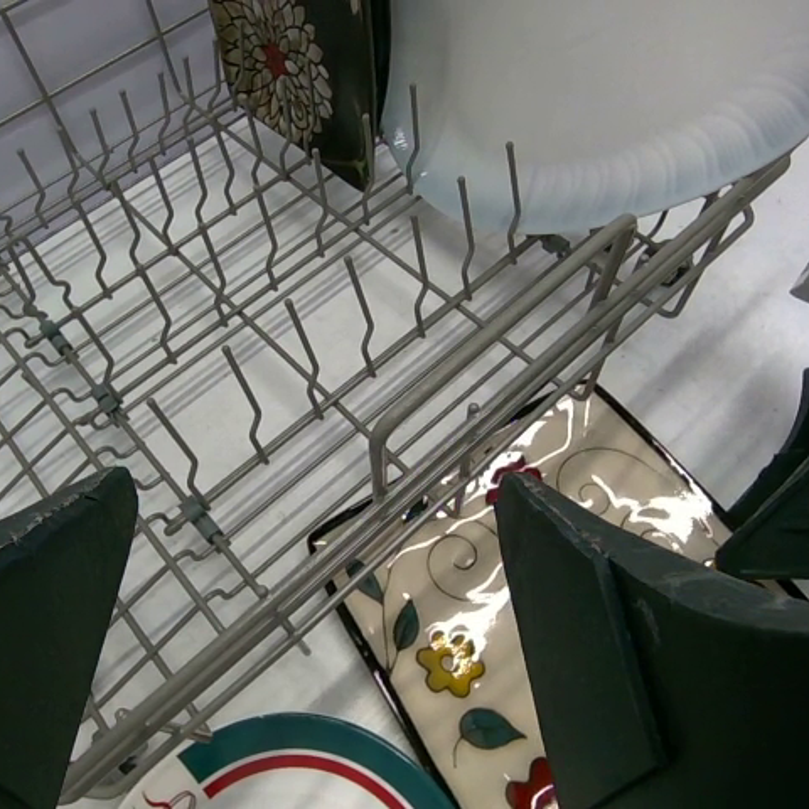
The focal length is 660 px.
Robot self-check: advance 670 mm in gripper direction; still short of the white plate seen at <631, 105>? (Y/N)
N
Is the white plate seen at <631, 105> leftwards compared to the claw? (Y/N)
N
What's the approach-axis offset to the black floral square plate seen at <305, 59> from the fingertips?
About 405 mm, forward only.
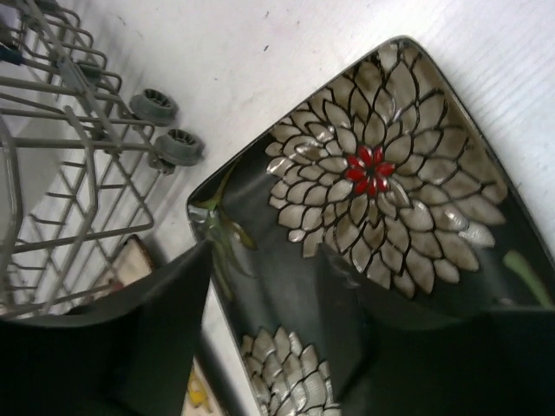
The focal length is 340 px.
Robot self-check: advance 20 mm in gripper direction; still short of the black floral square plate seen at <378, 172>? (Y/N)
Y
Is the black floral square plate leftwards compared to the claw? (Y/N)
N
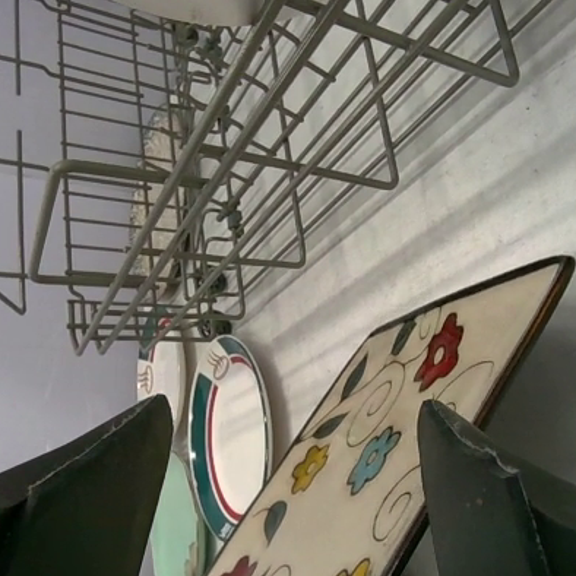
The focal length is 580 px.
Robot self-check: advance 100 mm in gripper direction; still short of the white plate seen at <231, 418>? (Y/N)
Y
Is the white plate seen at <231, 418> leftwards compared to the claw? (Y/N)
Y
